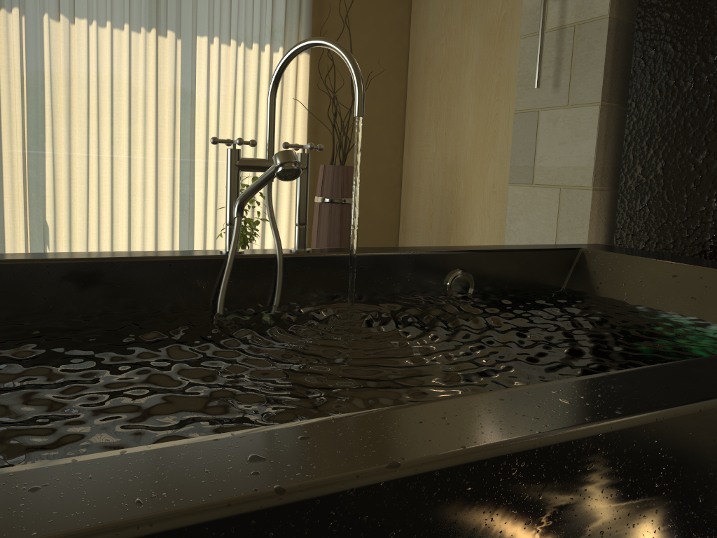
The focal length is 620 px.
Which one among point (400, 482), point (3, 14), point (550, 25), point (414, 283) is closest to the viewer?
point (400, 482)

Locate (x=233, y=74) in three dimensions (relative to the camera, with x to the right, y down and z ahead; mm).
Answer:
(-694, -1027, 3448)

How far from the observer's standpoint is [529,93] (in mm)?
2592

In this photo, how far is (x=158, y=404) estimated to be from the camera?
0.77m

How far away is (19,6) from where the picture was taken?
2.92m

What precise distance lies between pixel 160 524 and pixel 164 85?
3.26 metres

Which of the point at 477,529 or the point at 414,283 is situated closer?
the point at 477,529

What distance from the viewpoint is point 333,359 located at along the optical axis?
1001 mm

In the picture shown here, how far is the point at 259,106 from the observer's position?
352 centimetres

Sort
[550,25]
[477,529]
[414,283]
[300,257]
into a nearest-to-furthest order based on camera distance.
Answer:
[477,529]
[300,257]
[414,283]
[550,25]

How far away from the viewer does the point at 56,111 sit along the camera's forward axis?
3046 mm

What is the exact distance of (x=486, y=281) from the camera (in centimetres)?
167

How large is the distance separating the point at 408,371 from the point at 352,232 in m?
0.38

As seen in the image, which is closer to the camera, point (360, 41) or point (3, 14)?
point (3, 14)

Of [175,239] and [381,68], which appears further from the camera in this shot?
[381,68]

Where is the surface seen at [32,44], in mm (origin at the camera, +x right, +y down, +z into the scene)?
(-1558, -1028, 2968)

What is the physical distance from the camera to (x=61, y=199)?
3.11 metres

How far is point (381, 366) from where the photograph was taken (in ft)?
3.16

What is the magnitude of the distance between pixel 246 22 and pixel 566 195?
6.70ft

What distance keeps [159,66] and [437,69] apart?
1588mm

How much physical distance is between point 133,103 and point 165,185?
45 cm

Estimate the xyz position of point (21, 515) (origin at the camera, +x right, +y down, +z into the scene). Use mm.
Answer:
(-174, 132, 320)

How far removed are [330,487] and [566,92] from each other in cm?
235
